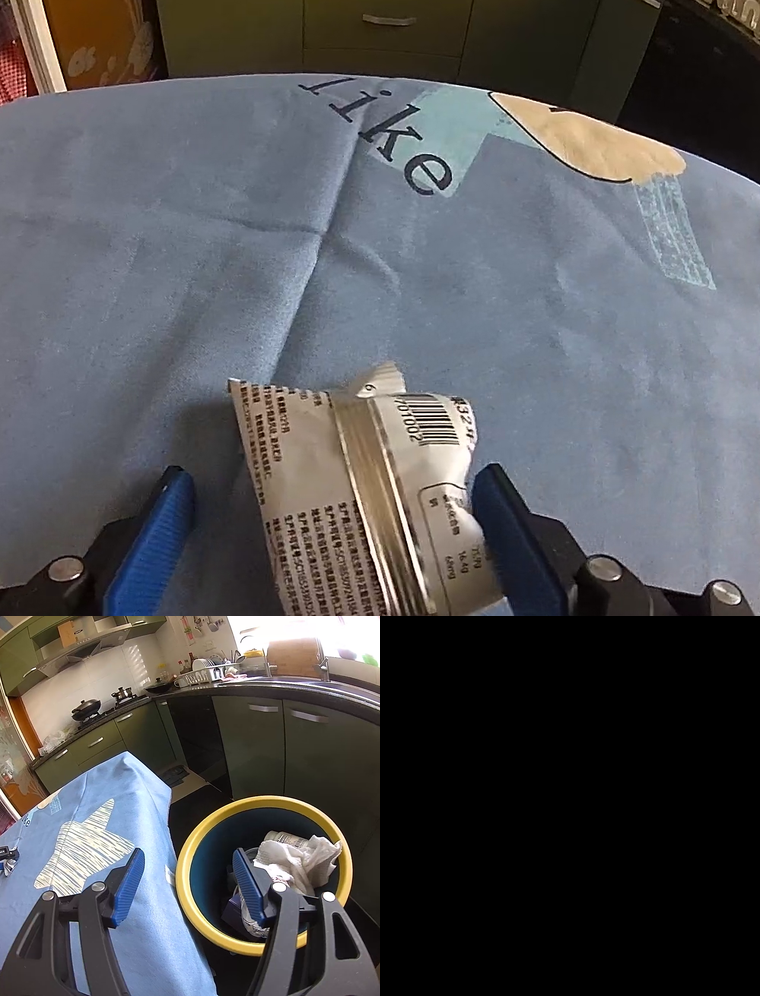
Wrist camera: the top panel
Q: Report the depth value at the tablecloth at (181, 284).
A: The camera sees the tablecloth at (181, 284) at a depth of 149 mm.
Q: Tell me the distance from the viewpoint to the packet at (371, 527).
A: The depth of the packet at (371, 527) is 90 mm.
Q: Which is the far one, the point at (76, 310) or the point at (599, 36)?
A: Of the pair the point at (76, 310) and the point at (599, 36), the one farther out is the point at (599, 36).
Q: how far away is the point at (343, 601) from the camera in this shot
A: The point at (343, 601) has a depth from the camera of 83 mm.
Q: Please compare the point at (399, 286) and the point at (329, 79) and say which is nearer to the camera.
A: For the point at (399, 286) versus the point at (329, 79), closer to the camera is the point at (399, 286).
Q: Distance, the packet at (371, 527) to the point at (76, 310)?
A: Measured point to point, the packet at (371, 527) and the point at (76, 310) are 123 mm apart.
